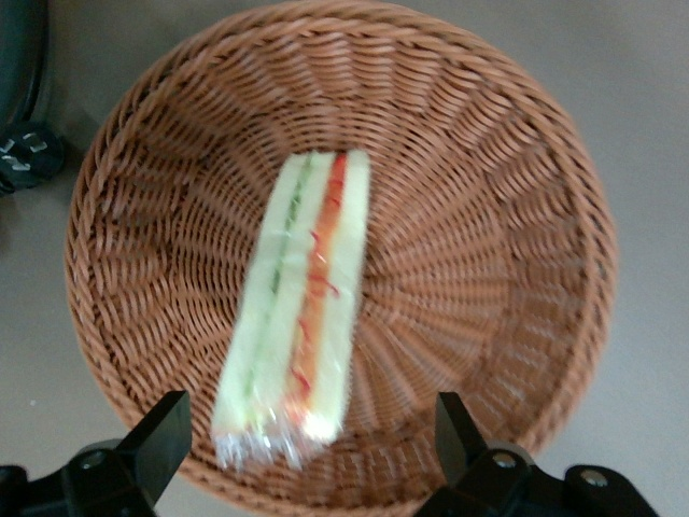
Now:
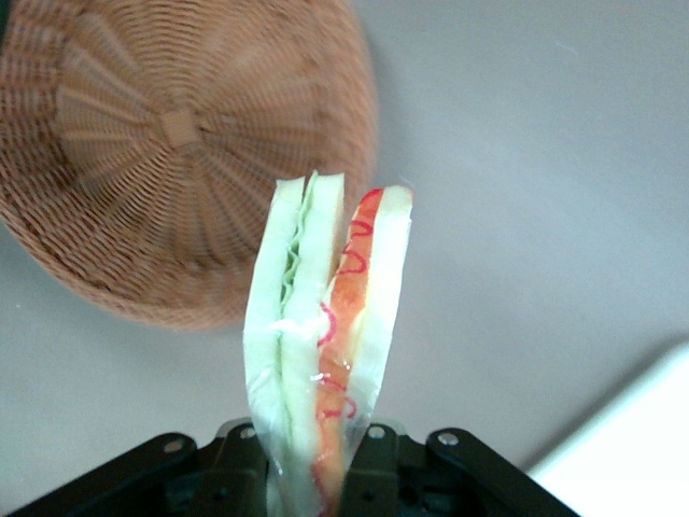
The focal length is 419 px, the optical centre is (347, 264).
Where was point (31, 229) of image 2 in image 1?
[115, 362]
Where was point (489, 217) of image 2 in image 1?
[635, 454]
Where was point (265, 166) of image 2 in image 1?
[422, 350]
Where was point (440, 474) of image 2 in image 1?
on the gripper
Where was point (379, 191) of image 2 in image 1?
moved
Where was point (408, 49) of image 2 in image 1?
[617, 270]
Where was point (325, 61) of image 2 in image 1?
[553, 282]
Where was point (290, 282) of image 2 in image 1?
moved
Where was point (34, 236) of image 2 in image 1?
[118, 372]
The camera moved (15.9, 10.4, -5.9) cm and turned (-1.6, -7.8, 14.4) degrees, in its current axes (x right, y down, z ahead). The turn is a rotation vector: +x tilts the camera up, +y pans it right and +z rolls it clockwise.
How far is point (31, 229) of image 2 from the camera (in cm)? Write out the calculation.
Same point in image 1: (115, 362)
Lens distortion: small
With the camera's turn undone = (115, 362) rotated by (1.6, 7.8, -14.4) degrees = (213, 389)
Parallax in x = 213 − 31 = 182 px
Pixels from centre = 213 − 347 = -134 px
Depth = (focal length × move right − pixels from centre × move ahead) ÷ parallax = (419 × 15.9 − (-134) × (-5.9)) ÷ 182 = (6662.1 − 790.6) ÷ 182 = 5871.5 ÷ 182 = 32.3 cm
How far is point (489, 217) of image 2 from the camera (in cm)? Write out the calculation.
Same point in image 1: (635, 454)
Lens distortion: small
With the camera's turn undone = (635, 454) rotated by (1.6, 7.8, -14.4) degrees = (767, 369)
Parallax in x = 767 − 489 = 278 px
Pixels from centre = 767 − 347 = 420 px
Depth = (focal length × move right − pixels from centre × move ahead) ÷ parallax = (419 × 15.9 − 420 × (-5.9)) ÷ 278 = (6662.1 − (-2478)) ÷ 278 = 9140.1 ÷ 278 = 32.9 cm
